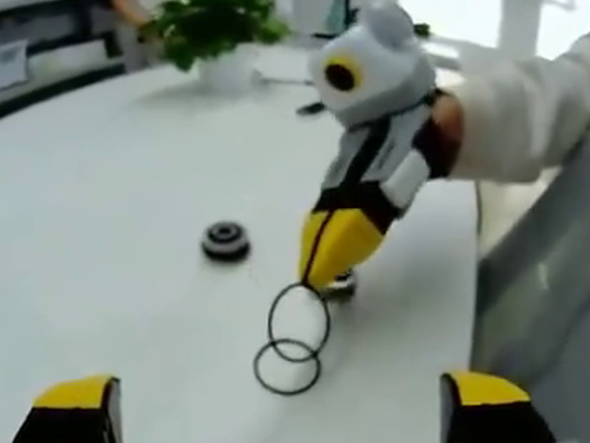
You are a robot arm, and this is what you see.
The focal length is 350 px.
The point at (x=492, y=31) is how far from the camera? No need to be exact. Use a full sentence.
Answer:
Measured from the camera, the point at (x=492, y=31) is 3.90 m away.
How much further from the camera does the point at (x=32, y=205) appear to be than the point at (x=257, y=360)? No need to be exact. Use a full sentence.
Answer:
Relative to the camera, the point at (x=32, y=205) is deeper than the point at (x=257, y=360) by 0.14 m.
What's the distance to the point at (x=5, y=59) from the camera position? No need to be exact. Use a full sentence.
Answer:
From the viewpoint of this photo, the point at (x=5, y=59) is 1.44 m away.
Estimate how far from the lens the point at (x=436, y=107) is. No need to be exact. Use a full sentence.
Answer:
The estimated depth of the point at (x=436, y=107) from the camera is 0.22 m.
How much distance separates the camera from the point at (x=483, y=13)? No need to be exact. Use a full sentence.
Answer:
In this image, the depth of the point at (x=483, y=13) is roughly 3.83 m.
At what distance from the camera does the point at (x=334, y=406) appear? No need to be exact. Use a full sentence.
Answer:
The point at (x=334, y=406) appears at a camera distance of 0.19 m.
